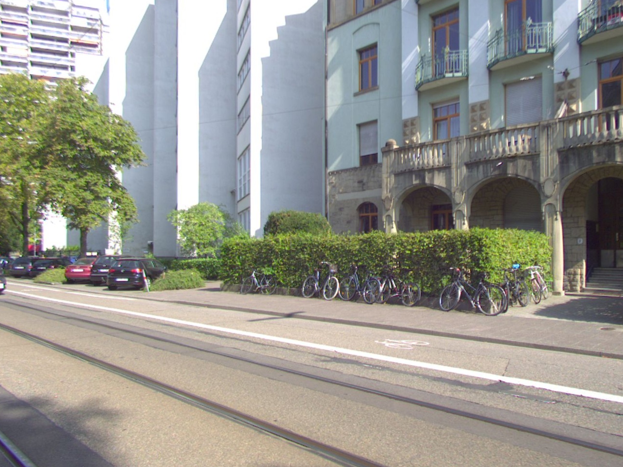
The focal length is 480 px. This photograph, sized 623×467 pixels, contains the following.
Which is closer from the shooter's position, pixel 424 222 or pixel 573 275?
pixel 573 275

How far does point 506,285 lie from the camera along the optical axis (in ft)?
36.3

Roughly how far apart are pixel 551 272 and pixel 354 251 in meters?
5.86

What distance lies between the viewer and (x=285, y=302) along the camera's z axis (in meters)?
14.7

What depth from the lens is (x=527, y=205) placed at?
1602cm

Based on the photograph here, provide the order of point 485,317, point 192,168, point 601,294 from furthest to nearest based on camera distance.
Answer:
point 192,168 → point 601,294 → point 485,317

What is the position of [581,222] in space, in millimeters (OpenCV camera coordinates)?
(8493, -337, 14549)

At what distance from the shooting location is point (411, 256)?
42.3 ft

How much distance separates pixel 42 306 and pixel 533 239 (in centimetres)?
1436

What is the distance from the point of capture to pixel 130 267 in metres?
21.9

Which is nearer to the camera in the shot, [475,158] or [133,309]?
[133,309]

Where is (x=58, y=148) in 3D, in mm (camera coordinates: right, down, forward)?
(-14326, -4725, 28886)

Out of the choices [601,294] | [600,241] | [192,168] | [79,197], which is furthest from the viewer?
[192,168]

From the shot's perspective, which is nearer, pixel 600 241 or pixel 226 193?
pixel 600 241

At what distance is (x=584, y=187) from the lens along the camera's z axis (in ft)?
47.6

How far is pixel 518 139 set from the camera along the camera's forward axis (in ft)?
48.0

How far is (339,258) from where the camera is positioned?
14731mm

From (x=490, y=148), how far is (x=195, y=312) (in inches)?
403

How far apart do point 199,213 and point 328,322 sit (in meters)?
21.8

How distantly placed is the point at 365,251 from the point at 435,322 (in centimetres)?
430

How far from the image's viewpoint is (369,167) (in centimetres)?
2153

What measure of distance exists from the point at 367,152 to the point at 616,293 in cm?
1200

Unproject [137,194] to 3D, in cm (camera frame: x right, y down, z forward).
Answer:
(-1593, -349, 4606)
